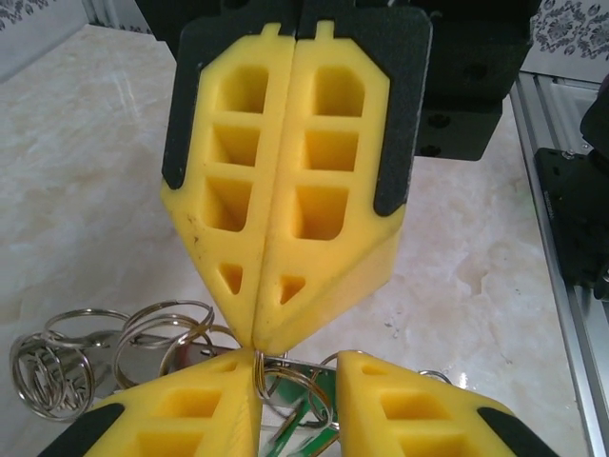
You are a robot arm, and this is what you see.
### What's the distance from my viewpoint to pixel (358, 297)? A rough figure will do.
That's 3 in.

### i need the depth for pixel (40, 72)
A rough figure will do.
Its depth is about 21 in.

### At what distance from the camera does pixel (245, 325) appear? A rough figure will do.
Somewhere near 3 in.

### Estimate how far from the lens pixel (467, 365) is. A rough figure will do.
I'd estimate 12 in.

